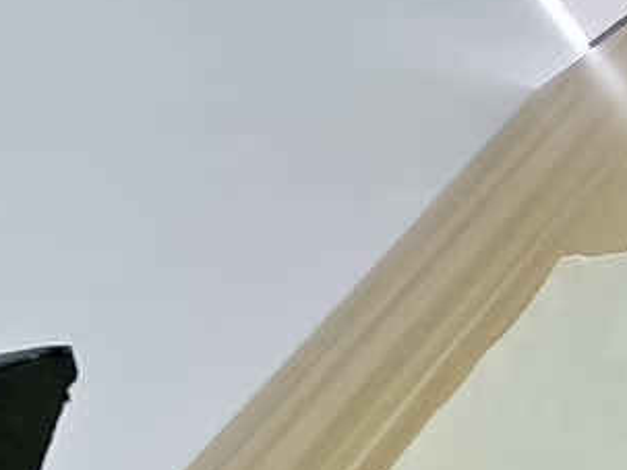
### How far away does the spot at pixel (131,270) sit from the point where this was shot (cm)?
69.7 centimetres from the camera.

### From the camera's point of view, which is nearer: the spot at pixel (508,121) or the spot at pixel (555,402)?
the spot at pixel (555,402)

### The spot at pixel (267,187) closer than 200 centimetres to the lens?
Yes.

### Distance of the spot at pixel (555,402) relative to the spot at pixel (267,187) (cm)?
50.0 centimetres

